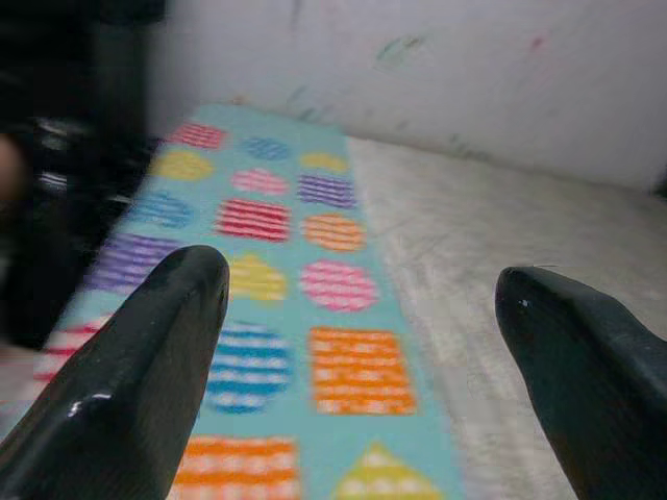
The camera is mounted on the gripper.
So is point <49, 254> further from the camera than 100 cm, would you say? No.
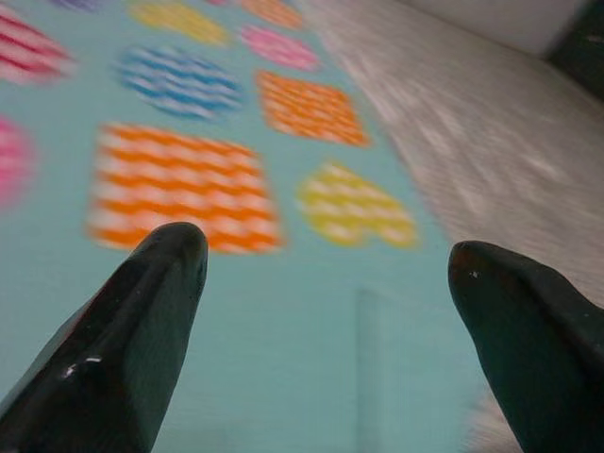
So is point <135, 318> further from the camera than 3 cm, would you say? Yes.
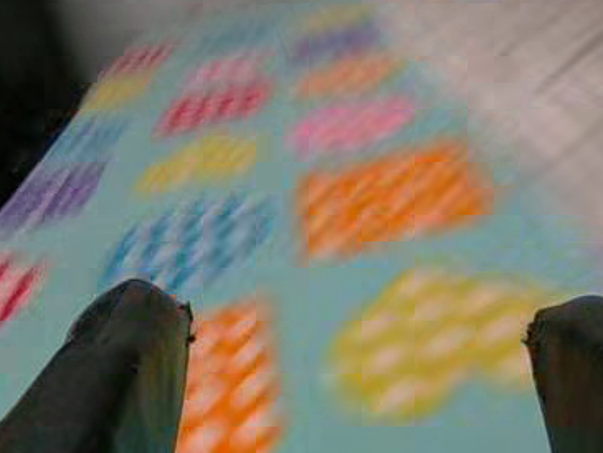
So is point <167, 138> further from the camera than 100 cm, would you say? No.
